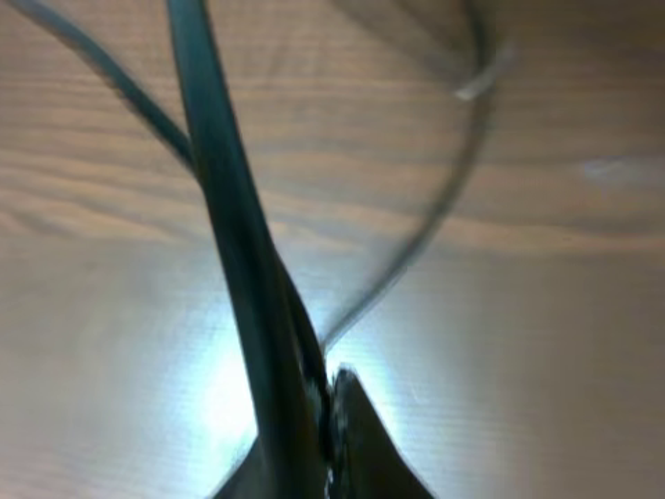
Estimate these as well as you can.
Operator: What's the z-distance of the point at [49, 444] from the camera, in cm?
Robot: About 28.9 cm
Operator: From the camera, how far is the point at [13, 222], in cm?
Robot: About 26.5 cm
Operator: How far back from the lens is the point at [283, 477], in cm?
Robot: About 5.5 cm
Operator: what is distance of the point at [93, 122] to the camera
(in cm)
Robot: About 25.0 cm
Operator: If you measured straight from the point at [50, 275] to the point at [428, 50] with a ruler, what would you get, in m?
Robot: About 0.253 m
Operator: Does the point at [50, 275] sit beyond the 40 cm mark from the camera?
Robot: No
